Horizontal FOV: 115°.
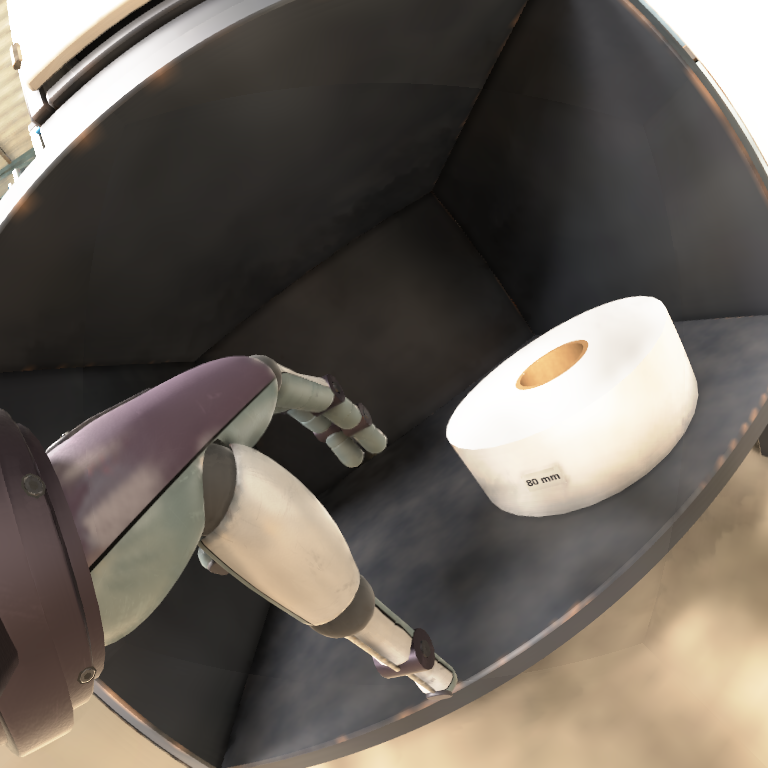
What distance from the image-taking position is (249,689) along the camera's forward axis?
0.287 m

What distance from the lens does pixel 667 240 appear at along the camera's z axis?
33.5 cm

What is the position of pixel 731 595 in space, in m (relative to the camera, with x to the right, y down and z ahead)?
(0.284, 0.173, 0.186)

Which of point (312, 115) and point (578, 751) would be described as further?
point (312, 115)

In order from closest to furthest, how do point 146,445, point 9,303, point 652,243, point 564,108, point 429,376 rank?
point 146,445, point 9,303, point 564,108, point 652,243, point 429,376

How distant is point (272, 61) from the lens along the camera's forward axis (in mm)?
196

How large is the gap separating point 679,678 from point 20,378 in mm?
659

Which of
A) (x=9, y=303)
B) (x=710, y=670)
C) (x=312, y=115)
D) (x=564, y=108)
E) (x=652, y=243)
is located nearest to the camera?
(x=710, y=670)

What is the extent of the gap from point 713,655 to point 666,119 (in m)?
0.459

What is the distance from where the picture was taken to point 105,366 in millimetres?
454

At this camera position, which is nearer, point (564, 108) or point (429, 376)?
point (564, 108)

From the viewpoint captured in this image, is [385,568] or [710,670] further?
[385,568]

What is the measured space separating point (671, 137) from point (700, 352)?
0.221m

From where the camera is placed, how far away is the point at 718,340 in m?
0.293

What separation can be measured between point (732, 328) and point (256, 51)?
49.7cm

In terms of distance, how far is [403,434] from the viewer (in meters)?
0.837

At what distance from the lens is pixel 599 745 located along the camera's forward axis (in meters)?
0.159

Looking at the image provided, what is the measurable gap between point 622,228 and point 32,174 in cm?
58.4

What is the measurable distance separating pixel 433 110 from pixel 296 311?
0.506 metres

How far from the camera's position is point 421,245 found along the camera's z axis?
31.88 inches

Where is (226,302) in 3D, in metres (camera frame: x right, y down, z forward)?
(-0.272, -0.141, 0.614)

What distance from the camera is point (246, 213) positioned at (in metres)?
0.392

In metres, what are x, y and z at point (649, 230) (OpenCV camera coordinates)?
(0.314, -0.182, 0.352)
